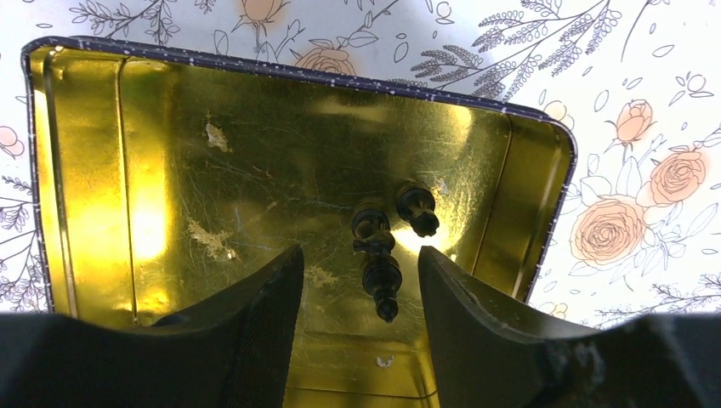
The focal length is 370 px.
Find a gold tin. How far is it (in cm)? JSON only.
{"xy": [211, 161], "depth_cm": 16.3}
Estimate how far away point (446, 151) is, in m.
0.17
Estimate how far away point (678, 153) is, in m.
0.17
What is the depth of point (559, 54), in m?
0.16
